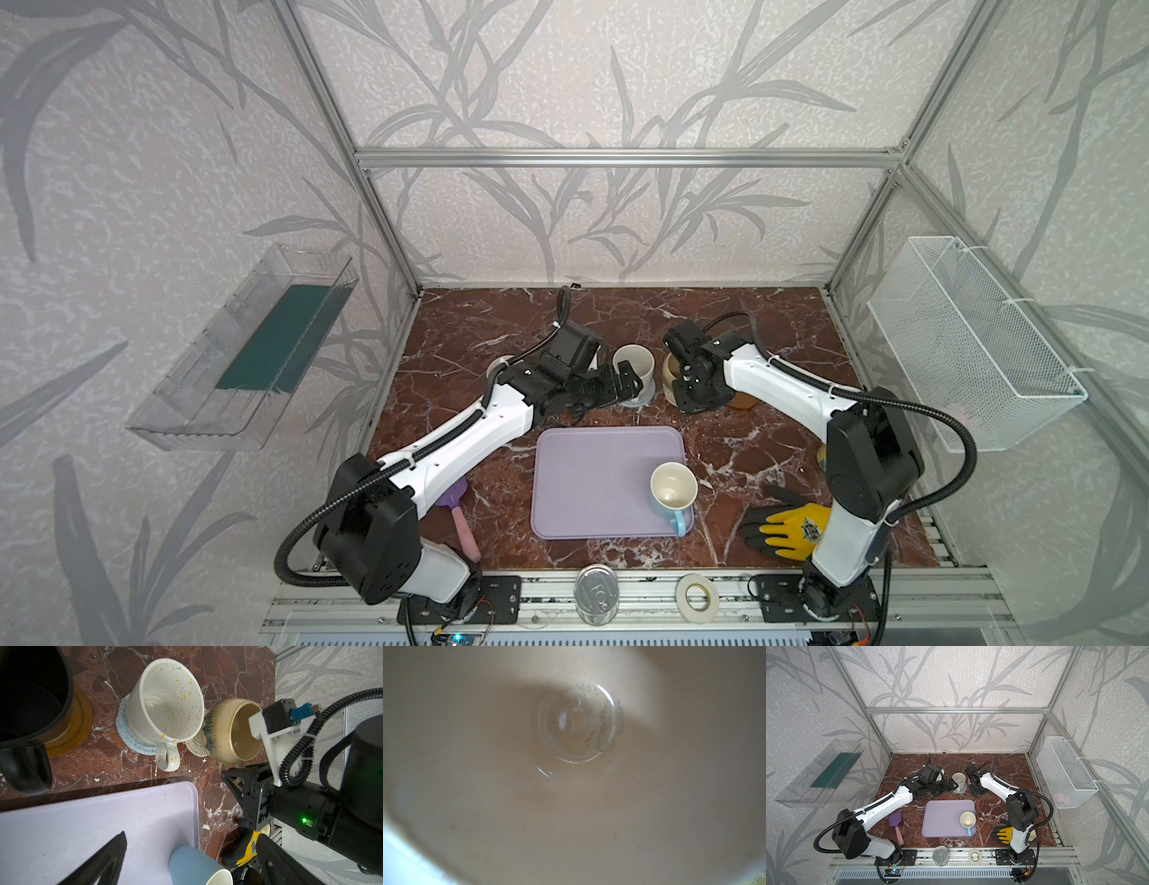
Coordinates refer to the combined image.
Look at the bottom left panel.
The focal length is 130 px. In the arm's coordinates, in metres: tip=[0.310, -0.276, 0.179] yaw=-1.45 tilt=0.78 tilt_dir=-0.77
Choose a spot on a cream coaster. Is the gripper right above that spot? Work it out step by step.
Cream coaster: at (193, 746)
Going straight down, the gripper lands at: (128, 797)
Offset right in the picture ~ 0.134 m
Offset up in the picture ~ 0.088 m
Picture right, in the arm's axes = (cos(yaw), sin(yaw)) = (cos(-1.45), sin(-1.45)) = (0.121, -0.993)
Picture up, in the arm's axes = (-sin(yaw), cos(yaw)) = (0.993, 0.121)
Move = offset right * picture right + offset up * picture up = 0.134 * (0.121, -0.993) + 0.088 * (0.993, 0.121) = (0.104, -0.122) m
New position = tip + move = (0.310, -0.276) + (0.104, -0.122) = (0.414, -0.398) m
Distance to move = sqrt(0.104**2 + (-0.122)**2) = 0.160 m
Lined up (within 0.02 m)? 0.160 >= 0.02, so no
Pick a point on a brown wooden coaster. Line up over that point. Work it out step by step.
Brown wooden coaster: at (80, 722)
Going straight down, the gripper lands at: (128, 797)
Offset right in the picture ~ -0.061 m
Offset up in the picture ~ 0.104 m
Picture right, in the arm's axes = (cos(yaw), sin(yaw)) = (cos(-1.45), sin(-1.45)) = (0.121, -0.993)
Picture up, in the arm's axes = (-sin(yaw), cos(yaw)) = (0.993, 0.121)
Move = offset right * picture right + offset up * picture up = -0.061 * (0.121, -0.993) + 0.104 * (0.993, 0.121) = (0.096, 0.073) m
New position = tip + move = (0.310, -0.276) + (0.096, 0.073) = (0.406, -0.203) m
Distance to move = sqrt(0.096**2 + 0.073**2) = 0.121 m
Lined up before moving (within 0.02 m)? 0.121 >= 0.02, so no
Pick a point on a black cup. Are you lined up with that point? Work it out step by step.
Black cup: at (31, 698)
Going straight down, the gripper lands at: (128, 797)
Offset right in the picture ~ -0.104 m
Offset up in the picture ~ 0.121 m
Picture right, in the arm's axes = (cos(yaw), sin(yaw)) = (cos(-1.45), sin(-1.45)) = (0.121, -0.993)
Picture up, in the arm's axes = (-sin(yaw), cos(yaw)) = (0.993, 0.121)
Move = offset right * picture right + offset up * picture up = -0.104 * (0.121, -0.993) + 0.121 * (0.993, 0.121) = (0.108, 0.118) m
New position = tip + move = (0.310, -0.276) + (0.108, 0.118) = (0.418, -0.158) m
Distance to move = sqrt(0.108**2 + 0.118**2) = 0.160 m
Lined up (within 0.02 m)? 0.160 >= 0.02, so no
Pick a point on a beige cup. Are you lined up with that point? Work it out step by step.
Beige cup: at (228, 732)
Going straight down, the gripper lands at: (128, 797)
Offset right in the picture ~ 0.106 m
Offset up in the picture ~ 0.093 m
Picture right, in the arm's axes = (cos(yaw), sin(yaw)) = (cos(-1.45), sin(-1.45)) = (0.121, -0.993)
Picture up, in the arm's axes = (-sin(yaw), cos(yaw)) = (0.993, 0.121)
Move = offset right * picture right + offset up * picture up = 0.106 * (0.121, -0.993) + 0.093 * (0.993, 0.121) = (0.105, -0.094) m
New position = tip + move = (0.310, -0.276) + (0.105, -0.094) = (0.415, -0.370) m
Distance to move = sqrt(0.105**2 + (-0.094)**2) = 0.141 m
Lined up (within 0.02 m)? 0.141 >= 0.02, so no
